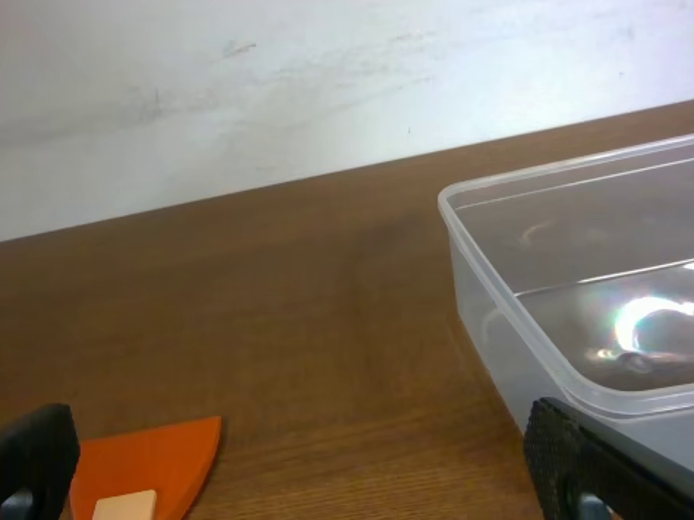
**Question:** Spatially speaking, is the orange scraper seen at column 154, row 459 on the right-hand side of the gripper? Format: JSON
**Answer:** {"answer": false}

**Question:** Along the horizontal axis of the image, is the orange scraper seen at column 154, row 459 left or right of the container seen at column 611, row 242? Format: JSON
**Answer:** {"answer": "left"}

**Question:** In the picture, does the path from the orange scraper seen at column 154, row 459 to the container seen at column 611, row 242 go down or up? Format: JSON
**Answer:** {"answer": "up"}

